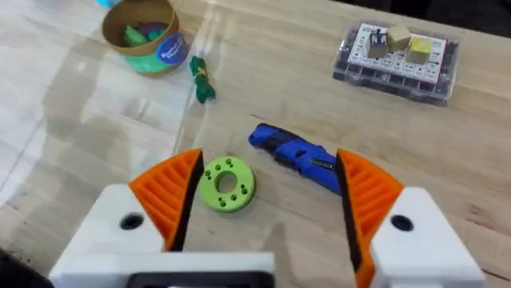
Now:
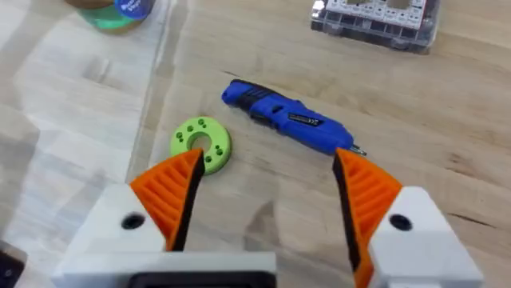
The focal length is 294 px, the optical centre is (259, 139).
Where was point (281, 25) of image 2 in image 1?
[305, 74]
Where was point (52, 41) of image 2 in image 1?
[98, 81]
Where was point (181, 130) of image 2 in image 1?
[210, 168]
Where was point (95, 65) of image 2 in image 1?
[134, 104]
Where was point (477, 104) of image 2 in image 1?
[496, 156]
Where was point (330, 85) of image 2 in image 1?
[350, 131]
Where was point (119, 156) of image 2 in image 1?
hidden
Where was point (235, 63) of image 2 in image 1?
[262, 107]
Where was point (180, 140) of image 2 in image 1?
[209, 178]
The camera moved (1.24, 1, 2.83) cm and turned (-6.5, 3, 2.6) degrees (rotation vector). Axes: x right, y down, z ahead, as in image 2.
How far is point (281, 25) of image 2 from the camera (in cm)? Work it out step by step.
Same point in image 1: (305, 74)
Lens distortion: small
With the camera's turn undone = (305, 74) rotated by (6.5, -3, -2.6) degrees = (287, 37)
Parallax in y = 37 - 25 = 12 px
Pixels from centre = 37 - 139 = -102 px
Depth = (focal length × move down - pixels from centre × move ahead) / parallax = (294 × 1 - (-102) × 2.83) / 12 = (294 - (-288.66)) / 12 = 582.66 / 12 = 48.6 cm
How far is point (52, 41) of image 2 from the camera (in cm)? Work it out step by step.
Same point in image 1: (98, 81)
Lens distortion: small
With the camera's turn undone = (98, 81) rotated by (6.5, -3, -2.6) degrees = (69, 51)
Parallax in x = 69 - 52 = 17 px
Pixels from centre = 69 - 259 = -190 px
Depth = (focal length × move right - pixels from centre × move ahead) / parallax = (294 × 1.24 - (-190) × 2.83) / 17 = (364.56 - (-537.7)) / 17 = 902.26 / 17 = 53.1 cm
